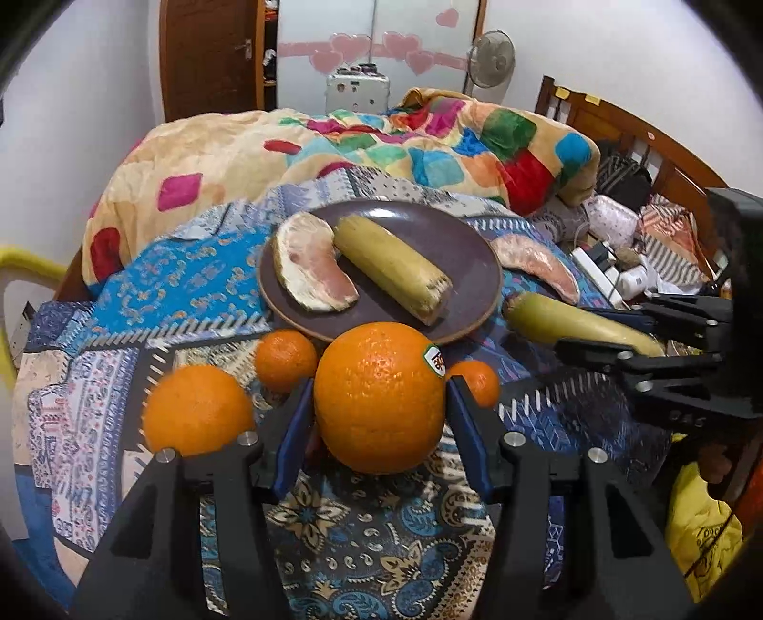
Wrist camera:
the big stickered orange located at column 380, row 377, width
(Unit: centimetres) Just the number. 5
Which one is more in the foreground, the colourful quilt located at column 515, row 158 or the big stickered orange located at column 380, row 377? big stickered orange
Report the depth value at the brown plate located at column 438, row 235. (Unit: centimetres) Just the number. 27
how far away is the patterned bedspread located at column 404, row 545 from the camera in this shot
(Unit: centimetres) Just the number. 11
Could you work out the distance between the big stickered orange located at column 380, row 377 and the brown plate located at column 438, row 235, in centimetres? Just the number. 20
